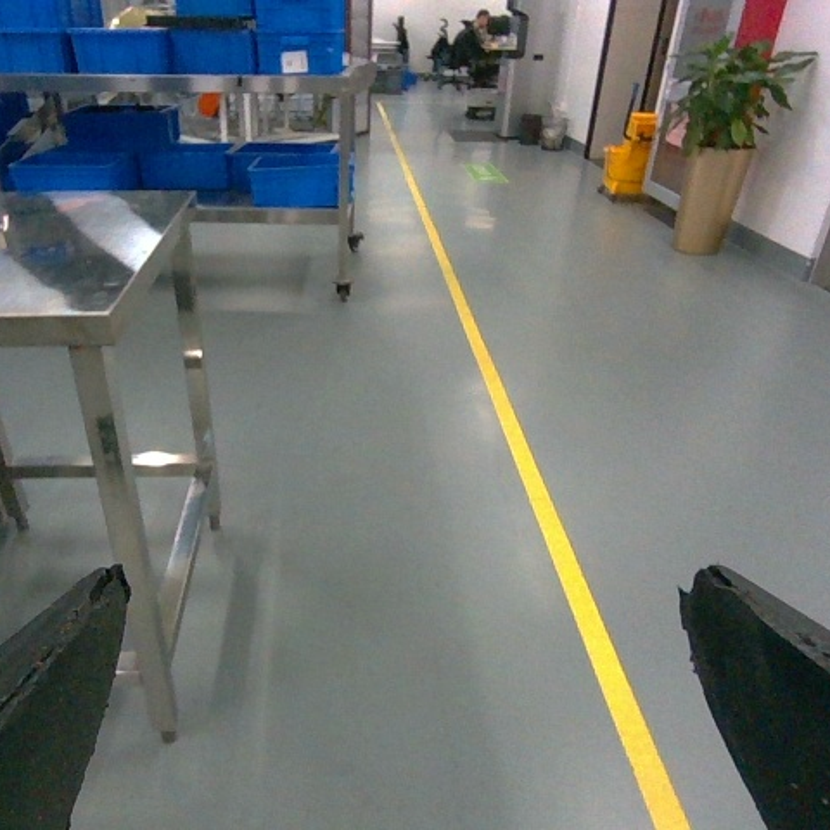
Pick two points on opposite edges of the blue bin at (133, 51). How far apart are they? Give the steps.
Real size ~ 35.4 cm
Edge pixels: (75, 51), (170, 51)
Size in pixels = 170 - 75 = 95 px
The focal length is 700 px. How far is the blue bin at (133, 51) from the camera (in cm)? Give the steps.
Distance = focal length * real size / size in pixels = 700 * 35.4 / 95 = 260.8 cm
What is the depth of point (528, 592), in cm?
149.3
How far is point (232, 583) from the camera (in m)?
1.507
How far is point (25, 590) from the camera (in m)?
1.490
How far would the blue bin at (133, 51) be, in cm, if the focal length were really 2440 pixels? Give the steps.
Distance = focal length * real size / size in pixels = 2440 * 35.4 / 95 = 909.2 cm
